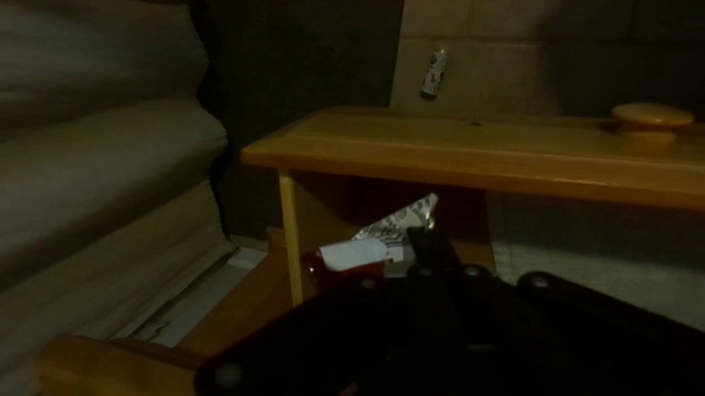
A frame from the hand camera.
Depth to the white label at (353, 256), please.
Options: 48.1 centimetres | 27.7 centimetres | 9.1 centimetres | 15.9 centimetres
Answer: 15.9 centimetres
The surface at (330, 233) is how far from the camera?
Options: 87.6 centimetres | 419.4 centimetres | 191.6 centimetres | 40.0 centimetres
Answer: 40.0 centimetres
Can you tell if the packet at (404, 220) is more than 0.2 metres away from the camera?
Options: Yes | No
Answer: No
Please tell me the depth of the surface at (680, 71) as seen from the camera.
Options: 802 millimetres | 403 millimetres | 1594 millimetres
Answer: 802 millimetres
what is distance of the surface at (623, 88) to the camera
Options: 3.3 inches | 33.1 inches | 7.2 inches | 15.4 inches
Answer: 33.1 inches
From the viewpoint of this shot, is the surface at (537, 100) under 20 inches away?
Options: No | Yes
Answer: No
